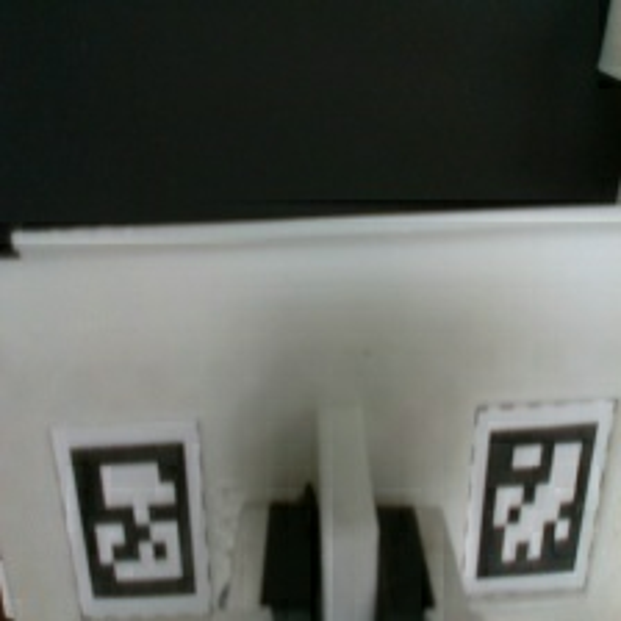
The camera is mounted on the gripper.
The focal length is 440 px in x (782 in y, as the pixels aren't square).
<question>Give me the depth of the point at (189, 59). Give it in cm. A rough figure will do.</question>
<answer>13cm</answer>
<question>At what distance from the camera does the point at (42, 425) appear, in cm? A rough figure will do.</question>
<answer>8cm</answer>
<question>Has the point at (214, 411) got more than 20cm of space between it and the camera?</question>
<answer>No</answer>
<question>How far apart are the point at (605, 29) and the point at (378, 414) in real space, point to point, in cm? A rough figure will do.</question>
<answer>9cm</answer>
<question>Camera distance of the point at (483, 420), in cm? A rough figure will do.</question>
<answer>8cm</answer>
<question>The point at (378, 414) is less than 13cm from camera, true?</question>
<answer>Yes</answer>
